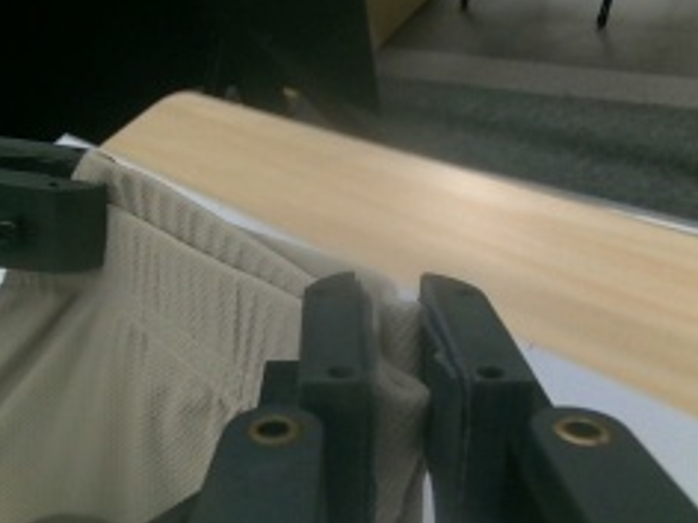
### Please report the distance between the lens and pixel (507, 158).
1385 millimeters

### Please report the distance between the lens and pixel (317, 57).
1314 millimeters

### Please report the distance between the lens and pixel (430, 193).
373 millimeters

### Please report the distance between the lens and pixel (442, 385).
85 millimeters

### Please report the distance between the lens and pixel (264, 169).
432 millimeters

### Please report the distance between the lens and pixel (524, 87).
1528 millimeters

